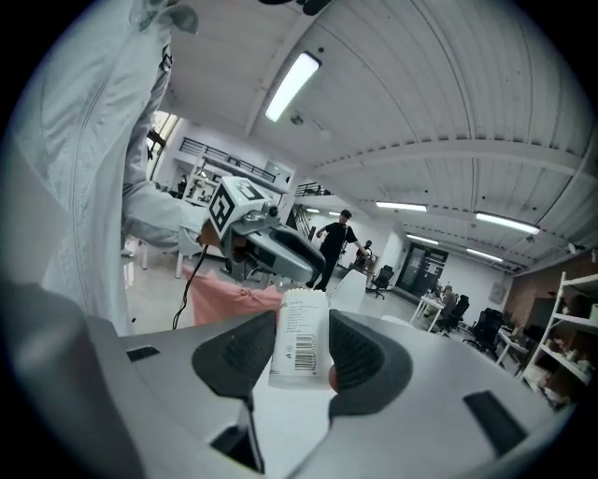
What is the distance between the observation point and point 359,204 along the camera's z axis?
4896 mm

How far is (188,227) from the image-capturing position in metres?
0.211

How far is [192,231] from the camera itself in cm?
21.8

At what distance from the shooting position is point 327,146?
2.615 metres

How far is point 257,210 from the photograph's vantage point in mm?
226

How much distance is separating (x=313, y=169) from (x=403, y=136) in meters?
2.639

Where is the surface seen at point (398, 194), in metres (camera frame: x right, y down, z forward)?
(2.542, -1.276, 3.241)

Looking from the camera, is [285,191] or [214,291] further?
[285,191]

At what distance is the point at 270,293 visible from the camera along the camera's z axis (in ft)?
2.162

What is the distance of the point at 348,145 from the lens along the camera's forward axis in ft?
7.643

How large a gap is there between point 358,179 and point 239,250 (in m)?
3.975

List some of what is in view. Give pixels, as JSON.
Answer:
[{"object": "label", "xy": [300, 327]}]

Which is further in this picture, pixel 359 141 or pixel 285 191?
pixel 285 191

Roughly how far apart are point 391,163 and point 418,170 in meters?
0.533

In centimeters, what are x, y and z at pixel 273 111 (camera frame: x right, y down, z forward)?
(-41.1, -183.5, 155.9)

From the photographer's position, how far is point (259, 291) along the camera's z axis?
24.85 inches

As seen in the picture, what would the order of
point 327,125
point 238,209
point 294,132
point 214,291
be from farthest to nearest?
point 294,132 → point 327,125 → point 214,291 → point 238,209

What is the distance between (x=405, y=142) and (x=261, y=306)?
2.705 meters
